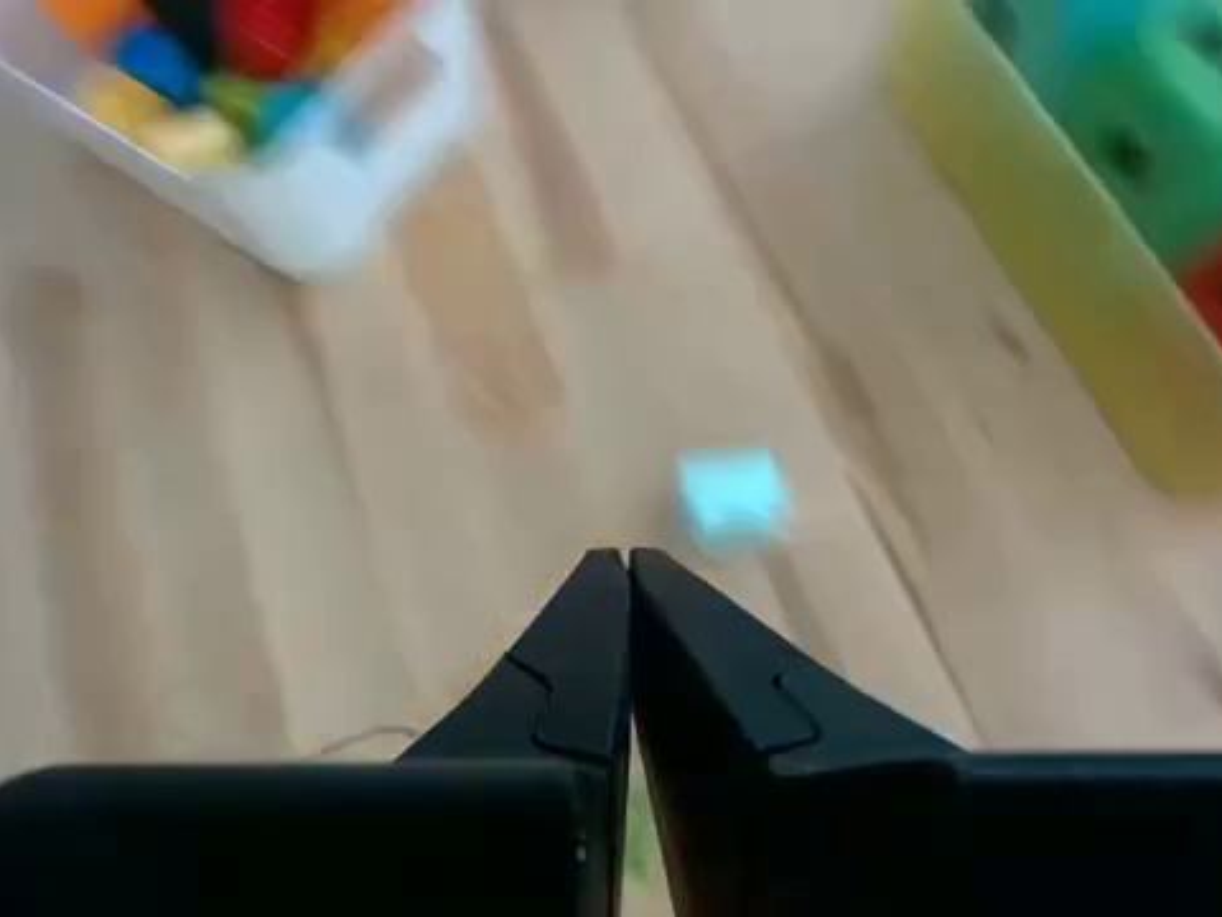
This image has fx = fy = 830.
the small light blue block at <731, 482> width (real) - 36 millimetres.
3D dist the small light blue block at <731, 482> to the yellow tray at <1207, 444> - 153 millimetres.
